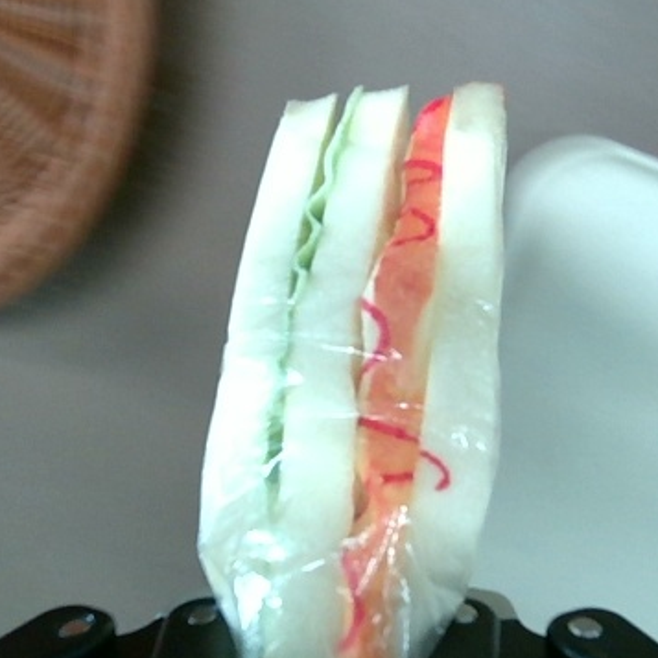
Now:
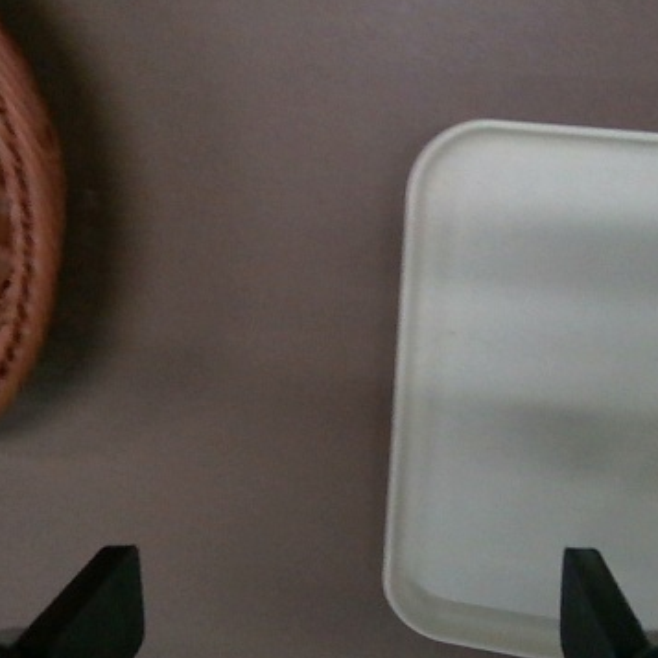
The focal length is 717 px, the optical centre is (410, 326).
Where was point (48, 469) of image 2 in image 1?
[16, 374]
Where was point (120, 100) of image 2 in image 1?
[231, 6]
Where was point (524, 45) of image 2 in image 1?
out of view
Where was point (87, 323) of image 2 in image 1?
[114, 231]
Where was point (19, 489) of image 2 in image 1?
out of view
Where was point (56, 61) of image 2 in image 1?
out of view
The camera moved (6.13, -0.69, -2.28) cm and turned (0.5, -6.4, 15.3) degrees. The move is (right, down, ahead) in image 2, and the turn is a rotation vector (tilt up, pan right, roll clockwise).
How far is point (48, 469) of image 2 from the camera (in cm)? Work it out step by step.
Match in image 1: (16, 374)
Lens distortion: small
With the camera's turn undone = (16, 374) rotated by (-0.5, 6.4, -15.3) degrees = (139, 465)
Disparity in x = 139 − 48 = 91 px
Pixels from centre = 139 − 410 = -271 px
Depth = (focal length × move right − pixels from centre × move ahead) / disparity = (717 × 6.13 − (-271) × (-2.28)) / 91 = (4395.21 − 617.88) / 91 = 3777.33 / 91 = 41.5 cm
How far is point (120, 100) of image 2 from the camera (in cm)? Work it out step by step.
Match in image 1: (231, 6)
Lens distortion: small
With the camera's turn undone = (231, 6) rotated by (-0.5, 6.4, -15.3) degrees = (240, 68)
Disparity in x = 240 − 120 = 120 px
Pixels from centre = 240 − 410 = -170 px
Depth = (focal length × move right − pixels from centre × move ahead) / disparity = (717 × 6.13 − (-170) × (-2.28)) / 120 = (4395.21 − 387.6) / 120 = 4007.61 / 120 = 33.4 cm
